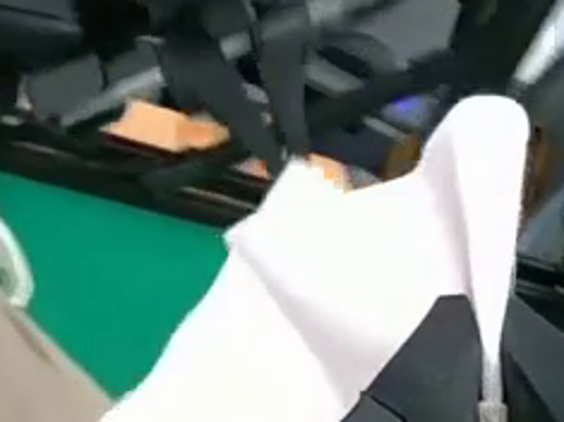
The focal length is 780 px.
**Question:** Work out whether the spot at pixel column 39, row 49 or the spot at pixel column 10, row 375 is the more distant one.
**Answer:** the spot at pixel column 39, row 49

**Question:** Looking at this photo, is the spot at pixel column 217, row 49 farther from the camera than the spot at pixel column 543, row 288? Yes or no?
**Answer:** no

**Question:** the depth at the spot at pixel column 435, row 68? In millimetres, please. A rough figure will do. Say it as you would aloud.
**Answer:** six hundred one millimetres

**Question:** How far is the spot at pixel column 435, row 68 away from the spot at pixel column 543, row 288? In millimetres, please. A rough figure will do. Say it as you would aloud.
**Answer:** two hundred eighty-five millimetres

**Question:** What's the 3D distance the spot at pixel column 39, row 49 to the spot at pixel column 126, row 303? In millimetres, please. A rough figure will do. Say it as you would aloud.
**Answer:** one hundred eighty-eight millimetres

